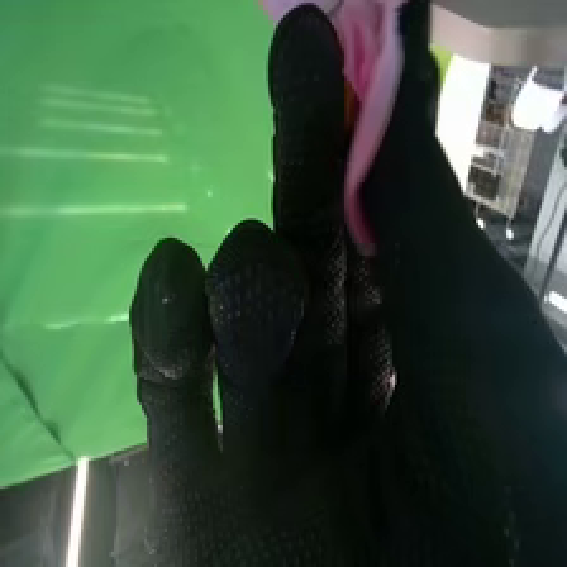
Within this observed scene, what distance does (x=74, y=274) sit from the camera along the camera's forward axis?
101.2 centimetres

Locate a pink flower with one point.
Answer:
(370, 69)

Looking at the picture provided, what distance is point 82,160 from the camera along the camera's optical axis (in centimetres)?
91.2

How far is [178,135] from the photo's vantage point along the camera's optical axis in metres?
1.011

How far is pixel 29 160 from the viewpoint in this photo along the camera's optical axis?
0.855 meters

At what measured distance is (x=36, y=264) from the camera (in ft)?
3.130

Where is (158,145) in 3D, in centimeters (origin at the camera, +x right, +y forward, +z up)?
(-44.6, 99.2, 26.7)

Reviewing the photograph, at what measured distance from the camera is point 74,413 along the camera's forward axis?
1.183 m

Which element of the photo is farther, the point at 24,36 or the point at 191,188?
the point at 191,188

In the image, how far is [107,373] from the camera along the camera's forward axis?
1186mm

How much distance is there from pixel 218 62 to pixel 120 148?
14.53 inches

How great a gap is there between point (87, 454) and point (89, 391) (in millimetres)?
215

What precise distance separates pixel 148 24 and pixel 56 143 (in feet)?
1.140

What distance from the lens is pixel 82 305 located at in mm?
1055

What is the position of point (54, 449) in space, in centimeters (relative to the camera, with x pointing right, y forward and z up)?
(-97.4, 119.1, -39.6)

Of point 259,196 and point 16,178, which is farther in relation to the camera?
point 259,196

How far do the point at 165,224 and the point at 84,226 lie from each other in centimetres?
26.0
